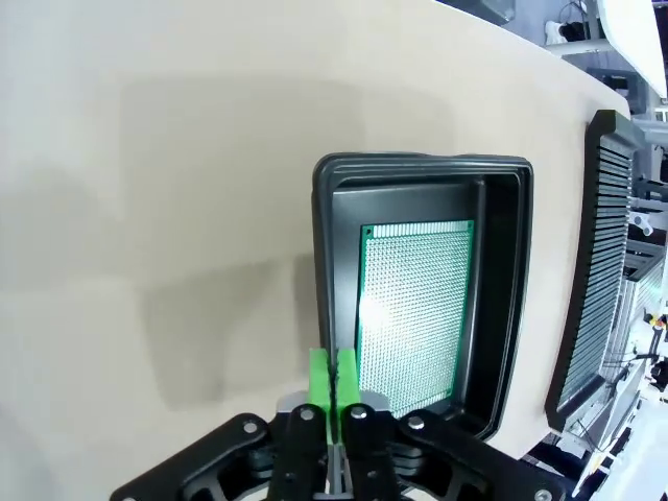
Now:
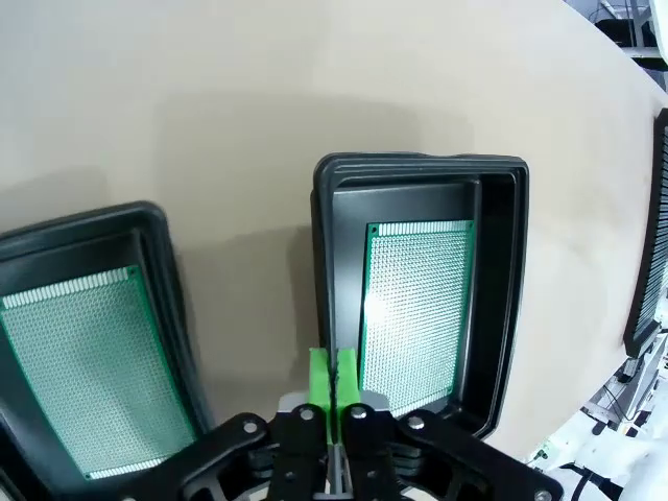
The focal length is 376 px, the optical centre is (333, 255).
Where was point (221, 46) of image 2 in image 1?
out of view
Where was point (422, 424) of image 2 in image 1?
on the gripper
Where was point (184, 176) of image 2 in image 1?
out of view
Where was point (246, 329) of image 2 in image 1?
out of view
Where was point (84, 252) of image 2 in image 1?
out of view
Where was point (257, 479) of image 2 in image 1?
on the gripper
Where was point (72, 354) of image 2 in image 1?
out of view
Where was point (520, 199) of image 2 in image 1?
on the gripper
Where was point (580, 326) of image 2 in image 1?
hidden
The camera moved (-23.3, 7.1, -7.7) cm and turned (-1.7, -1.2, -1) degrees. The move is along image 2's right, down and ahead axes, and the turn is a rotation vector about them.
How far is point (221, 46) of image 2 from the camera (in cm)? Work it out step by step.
Match in image 1: out of view, so can't triangulate
Depth ≈ 15.4 cm
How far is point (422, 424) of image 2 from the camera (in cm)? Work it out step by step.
Match in image 1: it moves with the camera, so can't triangulate
Depth ≈ 10.1 cm
